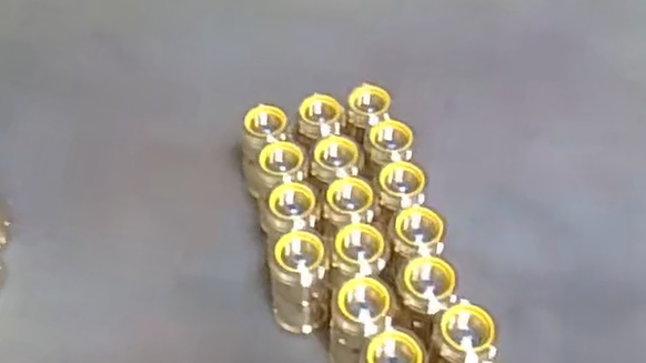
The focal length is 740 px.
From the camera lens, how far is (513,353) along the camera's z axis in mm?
419

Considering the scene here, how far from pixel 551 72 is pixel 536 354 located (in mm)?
230

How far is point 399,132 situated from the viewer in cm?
44.1

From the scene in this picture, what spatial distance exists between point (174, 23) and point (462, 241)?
0.944 feet

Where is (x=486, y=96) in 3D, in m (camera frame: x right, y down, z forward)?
(0.122, -0.064, 0.549)

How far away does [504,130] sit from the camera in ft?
1.745

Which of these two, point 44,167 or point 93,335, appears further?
point 44,167

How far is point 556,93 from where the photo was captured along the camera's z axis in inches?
21.39

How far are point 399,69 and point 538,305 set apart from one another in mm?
220

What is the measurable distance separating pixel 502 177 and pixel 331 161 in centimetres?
14.0

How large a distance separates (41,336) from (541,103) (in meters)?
0.371

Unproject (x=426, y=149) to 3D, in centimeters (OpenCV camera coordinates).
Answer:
(7.4, -2.4, 52.5)

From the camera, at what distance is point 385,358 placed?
1.181 feet

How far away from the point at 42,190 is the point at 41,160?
27 mm

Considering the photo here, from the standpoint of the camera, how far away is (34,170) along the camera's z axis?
1.652 ft

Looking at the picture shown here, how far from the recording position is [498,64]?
564 millimetres

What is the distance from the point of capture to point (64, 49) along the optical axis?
57.3 centimetres

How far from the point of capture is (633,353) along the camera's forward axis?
41.9cm

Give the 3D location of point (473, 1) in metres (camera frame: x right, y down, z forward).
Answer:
(0.125, -0.151, 0.612)
